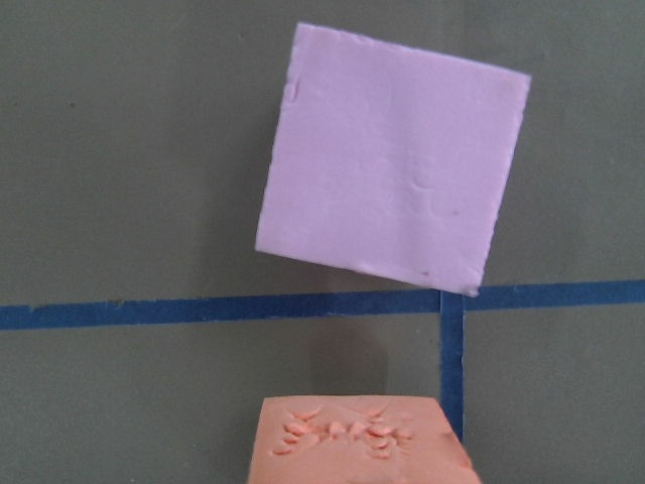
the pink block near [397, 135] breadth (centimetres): 6.1
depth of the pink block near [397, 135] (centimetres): 12.0
